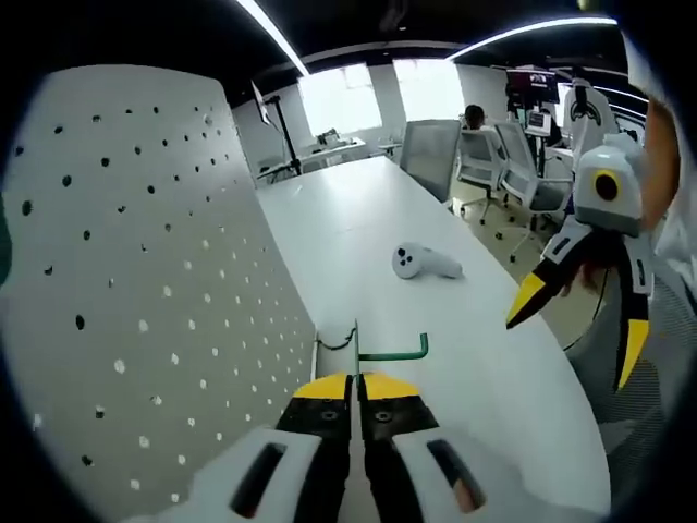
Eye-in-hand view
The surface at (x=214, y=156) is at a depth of 15.1 cm.
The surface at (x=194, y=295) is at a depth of 11.5 cm.
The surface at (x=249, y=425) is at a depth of 12.7 cm.
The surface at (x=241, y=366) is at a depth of 14.5 cm.
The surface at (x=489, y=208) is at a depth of 213.5 cm.
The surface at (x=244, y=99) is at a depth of 362.1 cm.
